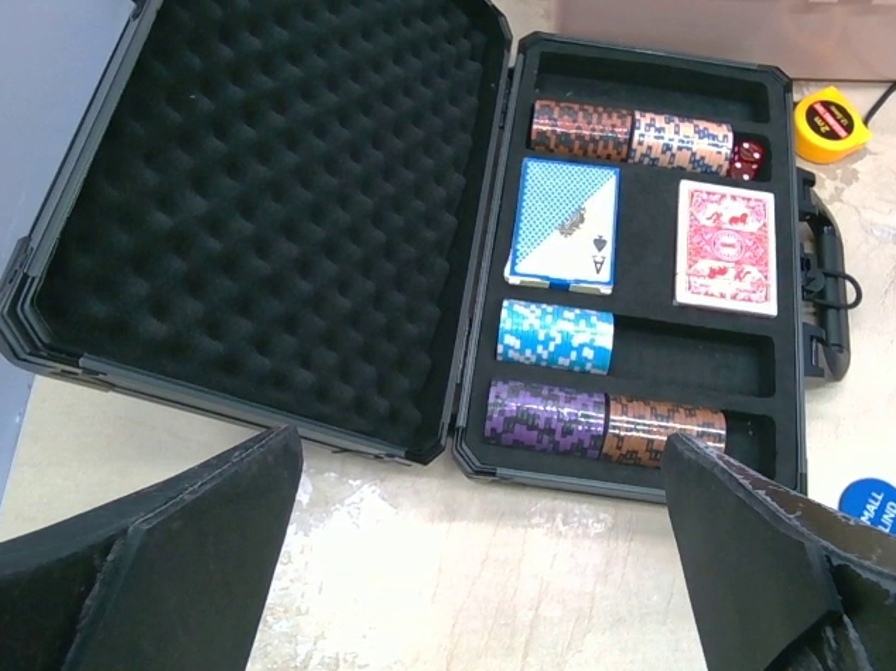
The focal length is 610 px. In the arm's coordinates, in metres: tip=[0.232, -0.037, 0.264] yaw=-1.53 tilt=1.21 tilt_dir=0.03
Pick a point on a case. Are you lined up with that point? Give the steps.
Case: at (250, 281)
Going straight down, the gripper lands at: (480, 526)
Offset right in the image ~ -0.117 m
Offset up in the image ~ 0.105 m
Image right, in the arm's axes = (cos(yaw), sin(yaw)) = (cos(-1.53), sin(-1.53)) = (0.041, -0.999)
Image up, in the arm's axes = (-sin(yaw), cos(yaw)) = (0.999, 0.041)
Move = offset right * image right + offset up * image up = -0.117 * (0.041, -0.999) + 0.105 * (0.999, 0.041) = (0.100, 0.121) m
Target = tip + move = (0.232, -0.037) + (0.100, 0.121) = (0.332, 0.084) m
Distance to move = sqrt(0.100**2 + 0.121**2) = 0.157 m
Lined up (within 0.02 m)? 0.157 >= 0.02, so no
